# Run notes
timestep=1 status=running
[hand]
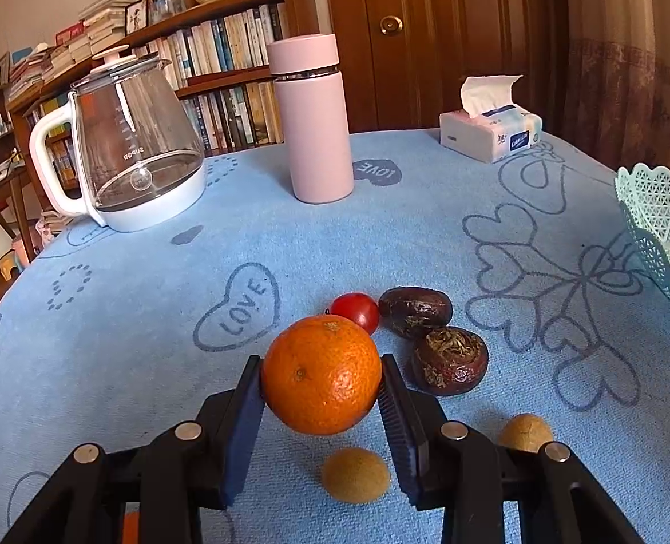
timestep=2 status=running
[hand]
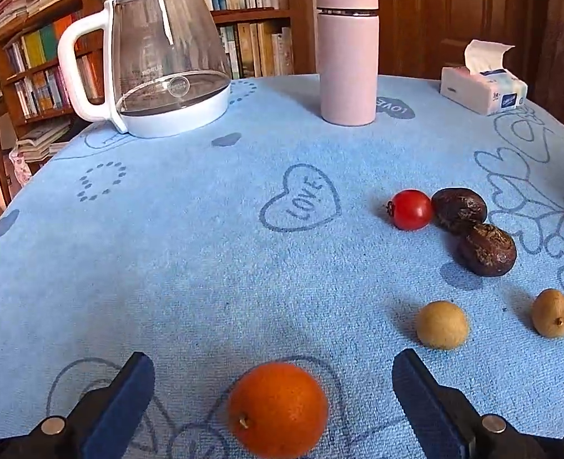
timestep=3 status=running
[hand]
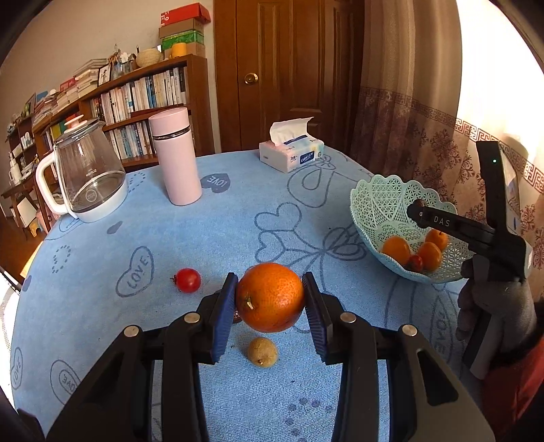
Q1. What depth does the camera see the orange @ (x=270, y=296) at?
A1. ~9.5 centimeters

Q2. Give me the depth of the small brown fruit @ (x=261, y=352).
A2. ~15.3 centimeters

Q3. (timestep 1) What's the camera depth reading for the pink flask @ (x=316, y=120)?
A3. ~29.8 centimeters

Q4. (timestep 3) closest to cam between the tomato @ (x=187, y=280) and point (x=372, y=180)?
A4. the tomato @ (x=187, y=280)

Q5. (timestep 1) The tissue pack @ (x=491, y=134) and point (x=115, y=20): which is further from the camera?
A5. point (x=115, y=20)

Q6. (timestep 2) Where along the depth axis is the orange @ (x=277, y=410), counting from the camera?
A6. ~10.7 centimeters

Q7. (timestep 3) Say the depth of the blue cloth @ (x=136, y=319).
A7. ~18.5 centimeters

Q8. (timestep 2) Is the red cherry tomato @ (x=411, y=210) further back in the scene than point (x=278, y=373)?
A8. yes

